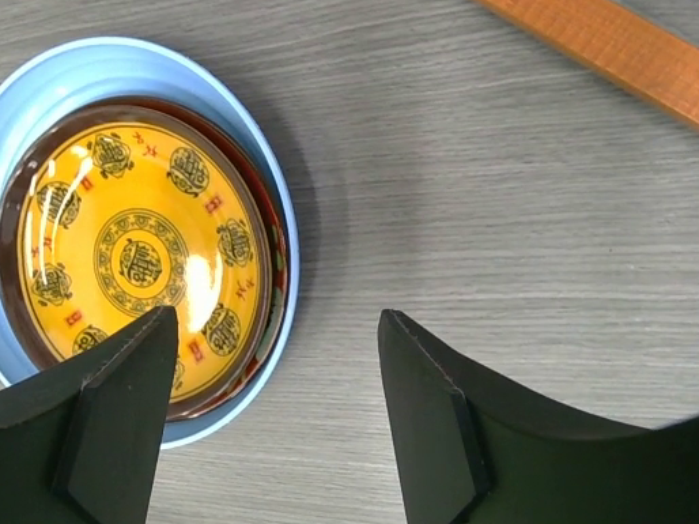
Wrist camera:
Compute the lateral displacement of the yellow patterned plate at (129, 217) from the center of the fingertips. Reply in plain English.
The left/right displacement of the yellow patterned plate at (129, 217) relative to the tool tip is 0.073 m to the left.
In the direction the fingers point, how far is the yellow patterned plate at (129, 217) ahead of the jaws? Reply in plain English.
The along-axis distance from the fingertips to the yellow patterned plate at (129, 217) works out to 0.099 m.
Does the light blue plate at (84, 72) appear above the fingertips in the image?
Yes.
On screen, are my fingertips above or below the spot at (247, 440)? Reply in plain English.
The fingertips appear above the spot at (247, 440) in the 2D image.
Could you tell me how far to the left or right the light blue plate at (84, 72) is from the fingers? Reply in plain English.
The left/right displacement of the light blue plate at (84, 72) relative to the tool tip is 0.094 m to the left.
